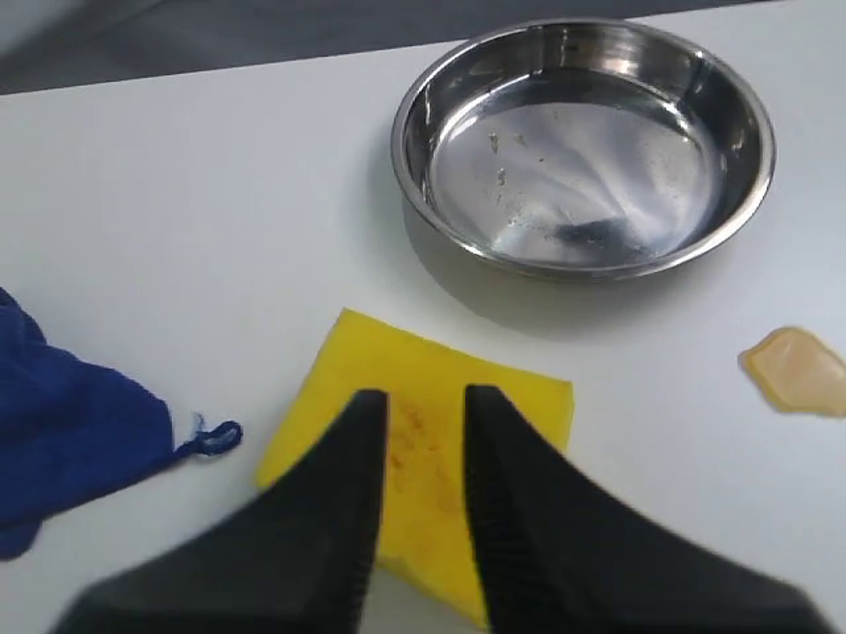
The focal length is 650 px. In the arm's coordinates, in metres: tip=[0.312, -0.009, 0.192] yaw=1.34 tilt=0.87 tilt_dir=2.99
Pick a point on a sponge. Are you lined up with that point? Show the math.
Sponge: at (426, 429)
Where the gripper would land, going straight down: (460, 565)
Gap right in the picture: about -0.014 m
Gap up in the picture: about 0.056 m
Picture right, in the arm's axes = (cos(yaw), sin(yaw)) = (cos(1.34), sin(1.34)) = (0.229, 0.973)
Picture up, in the arm's axes = (-sin(yaw), cos(yaw)) = (-0.973, 0.229)
Move = gap right * picture right + gap up * picture up = -0.014 * (0.229, 0.973) + 0.056 * (-0.973, 0.229) = (-0.058, -0.001) m
Target = tip + move = (0.312, -0.009) + (-0.058, -0.001) = (0.254, -0.010) m
Distance to move = sqrt((-0.058)^2 + (-0.001)^2) = 0.058 m
Lined up (within 0.02 m)? 0.058 >= 0.02, so no
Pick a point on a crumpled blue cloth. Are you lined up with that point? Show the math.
Crumpled blue cloth: at (66, 437)
Where the gripper would land, going straight down: (460, 565)
Gap right in the picture: about -0.224 m
Gap up in the picture: about 0.077 m
Picture right, in the arm's axes = (cos(yaw), sin(yaw)) = (cos(1.34), sin(1.34)) = (0.229, 0.973)
Picture up, in the arm's axes = (-sin(yaw), cos(yaw)) = (-0.973, 0.229)
Move = gap right * picture right + gap up * picture up = -0.224 * (0.229, 0.973) + 0.077 * (-0.973, 0.229) = (-0.126, -0.200) m
Target = tip + move = (0.312, -0.009) + (-0.126, -0.200) = (0.186, -0.209) m
Distance to move = sqrt((-0.126)^2 + (-0.200)^2) = 0.236 m
Lined up (within 0.02 m)? 0.236 >= 0.02, so no
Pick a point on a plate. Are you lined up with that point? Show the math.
Plate: at (582, 147)
Where the gripper would land, going straight down: (460, 565)
Gap right in the picture: about 0.093 m
Gap up in the picture: about 0.288 m
Picture right, in the arm's axes = (cos(yaw), sin(yaw)) = (cos(1.34), sin(1.34)) = (0.229, 0.973)
Picture up, in the arm's axes = (-sin(yaw), cos(yaw)) = (-0.973, 0.229)
Move = gap right * picture right + gap up * picture up = 0.093 * (0.229, 0.973) + 0.288 * (-0.973, 0.229) = (-0.259, 0.156) m
Target = tip + move = (0.312, -0.009) + (-0.259, 0.156) = (0.053, 0.147) m
Distance to move = sqrt((-0.259)^2 + 0.156^2) = 0.302 m
Lined up (within 0.02 m)? 0.302 >= 0.02, so no
